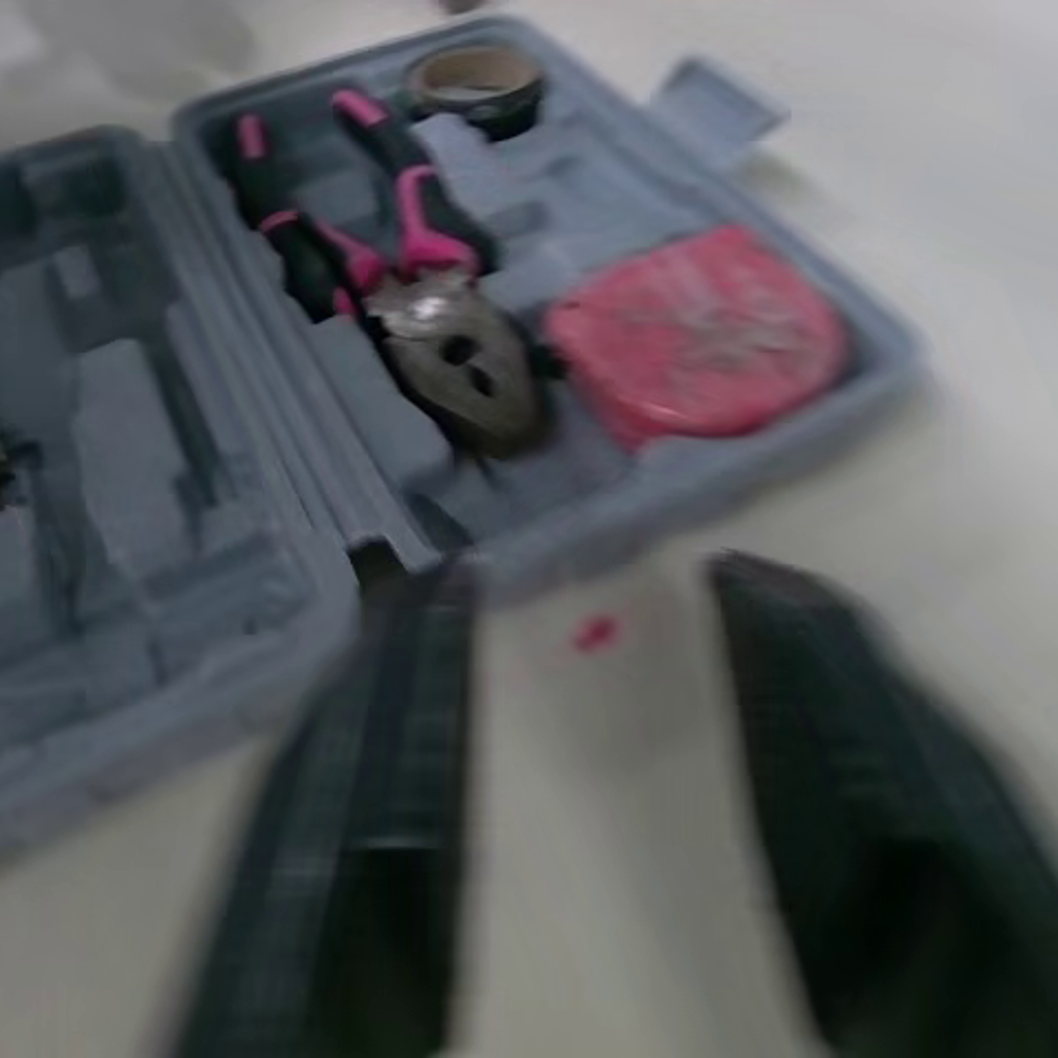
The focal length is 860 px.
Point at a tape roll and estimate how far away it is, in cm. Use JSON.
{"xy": [488, 87], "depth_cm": 24.9}
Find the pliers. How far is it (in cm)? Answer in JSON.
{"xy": [457, 358], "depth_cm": 19.0}
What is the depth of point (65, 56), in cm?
32.9
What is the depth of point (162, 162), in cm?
23.3
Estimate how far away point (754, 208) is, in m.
0.21
